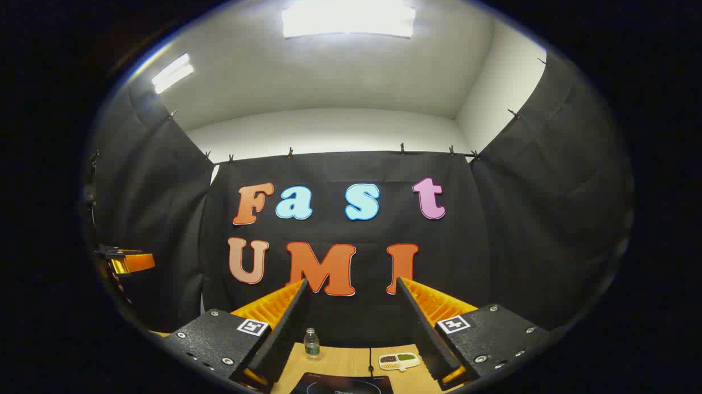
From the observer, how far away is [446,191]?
0.85 metres

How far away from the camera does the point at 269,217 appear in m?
0.81

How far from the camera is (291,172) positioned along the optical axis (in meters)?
0.91

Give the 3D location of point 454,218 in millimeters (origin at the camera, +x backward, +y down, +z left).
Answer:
(-788, 104, -497)

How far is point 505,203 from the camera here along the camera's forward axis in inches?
27.64

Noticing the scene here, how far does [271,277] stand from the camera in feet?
2.24

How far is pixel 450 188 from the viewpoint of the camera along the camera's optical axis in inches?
33.95

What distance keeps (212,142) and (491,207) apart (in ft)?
8.90

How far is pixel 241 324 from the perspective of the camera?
0.179 ft

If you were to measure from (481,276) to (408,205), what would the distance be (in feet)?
1.81

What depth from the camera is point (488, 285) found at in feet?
2.05

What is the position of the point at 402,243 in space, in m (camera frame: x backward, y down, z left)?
(-0.729, 0.216, -0.214)

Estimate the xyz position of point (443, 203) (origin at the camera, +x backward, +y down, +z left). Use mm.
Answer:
(-822, 27, -446)

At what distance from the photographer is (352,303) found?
624 millimetres

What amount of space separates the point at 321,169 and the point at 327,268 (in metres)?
0.52

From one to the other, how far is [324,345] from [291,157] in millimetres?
1063

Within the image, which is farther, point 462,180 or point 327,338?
point 462,180

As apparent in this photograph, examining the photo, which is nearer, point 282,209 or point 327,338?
point 327,338

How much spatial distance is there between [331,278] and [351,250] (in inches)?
6.09

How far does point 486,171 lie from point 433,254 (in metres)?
0.64
